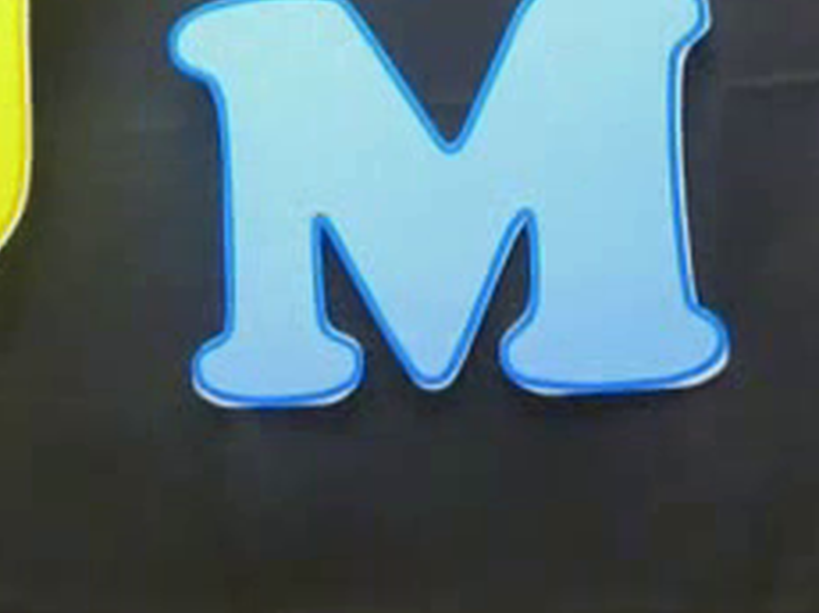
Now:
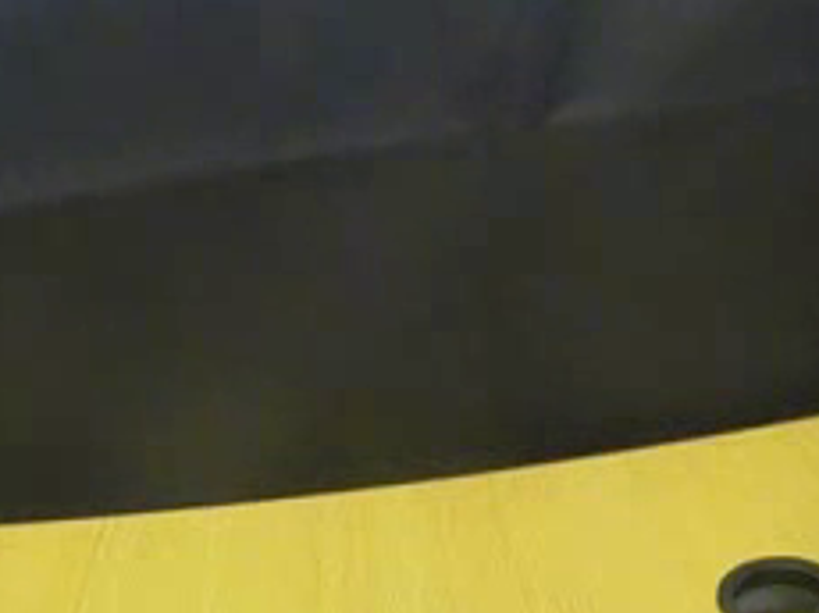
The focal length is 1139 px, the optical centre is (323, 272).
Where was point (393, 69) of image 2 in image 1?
[647, 553]
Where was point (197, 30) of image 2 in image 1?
[504, 508]
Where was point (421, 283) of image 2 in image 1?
out of view
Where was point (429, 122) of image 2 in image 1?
[667, 594]
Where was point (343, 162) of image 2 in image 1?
out of view
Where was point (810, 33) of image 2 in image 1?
out of view
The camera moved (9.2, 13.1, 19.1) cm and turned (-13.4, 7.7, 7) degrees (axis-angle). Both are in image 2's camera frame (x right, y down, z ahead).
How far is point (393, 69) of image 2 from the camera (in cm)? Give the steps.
Same point in image 1: (647, 553)
Lens distortion: too large to triangulate
Depth: about 56.0 cm
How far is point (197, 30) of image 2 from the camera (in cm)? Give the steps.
Same point in image 1: (504, 508)
Lens distortion: too large to triangulate
Depth: about 56.0 cm
